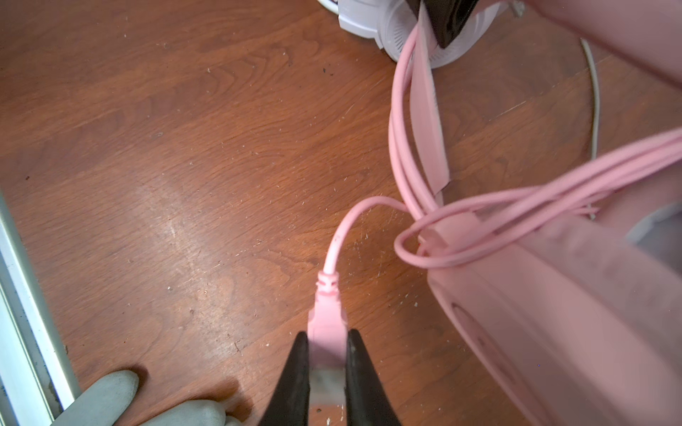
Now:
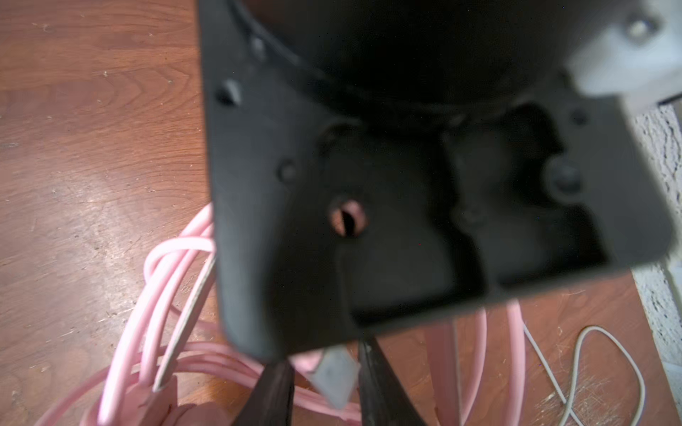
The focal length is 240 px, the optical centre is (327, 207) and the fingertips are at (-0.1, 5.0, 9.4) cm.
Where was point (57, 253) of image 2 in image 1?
[200, 208]
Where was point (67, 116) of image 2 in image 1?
[189, 107]
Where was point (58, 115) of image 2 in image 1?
[183, 107]
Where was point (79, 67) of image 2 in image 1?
[191, 69]
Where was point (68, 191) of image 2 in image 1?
[199, 162]
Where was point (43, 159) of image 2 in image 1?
[180, 141]
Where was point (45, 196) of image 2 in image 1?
[185, 167]
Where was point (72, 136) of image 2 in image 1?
[195, 121]
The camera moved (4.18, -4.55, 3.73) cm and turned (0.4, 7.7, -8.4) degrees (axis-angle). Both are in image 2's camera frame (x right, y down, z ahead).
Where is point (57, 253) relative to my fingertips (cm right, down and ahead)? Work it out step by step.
Same point in image 1: (200, 208)
Lens distortion: small
Without the rotation = (200, 208) rotated by (-0.4, -7.7, 8.4) degrees = (157, 187)
Disparity in x = 157 − 57 = 100 px
Pixels from centre = 157 − 327 = -170 px
Depth = (focal length × move right − pixels from centre × move ahead) / disparity = (240 × 4.18 − (-170) × 3.73) / 100 = (1003.2 − (-634.1)) / 100 = 1637.3 / 100 = 16.4 cm
Right of the camera ≈ -18.5 cm
Down from the camera ≈ 2.9 cm
Offset = (right, down, depth) − fingertips = (-18.5, 2.9, 16.4) − (-0.1, 5.0, 9.4) = (-18.4, -2.1, 7.0) cm
Between the fingers? no
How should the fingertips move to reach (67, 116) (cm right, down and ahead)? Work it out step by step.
Same point in image 1: (189, 107)
Lens distortion: small
Without the rotation = (189, 107) rotated by (-0.4, -7.7, 8.4) degrees = (161, 77)
Disparity in x = 161 − 67 = 94 px
Pixels from centre = 161 − 327 = -166 px
Depth = (focal length × move right − pixels from centre × move ahead) / disparity = (240 × 4.18 − (-166) × 3.73) / 94 = (1003.2 − (-619.18)) / 94 = 1622.38 / 94 = 17.3 cm
Right of the camera ≈ -18.8 cm
Down from the camera ≈ -6.2 cm
Offset = (right, down, depth) − fingertips = (-18.8, -6.2, 17.3) − (-0.1, 5.0, 9.4) = (-18.7, -11.2, 7.9) cm
Between the fingers? no
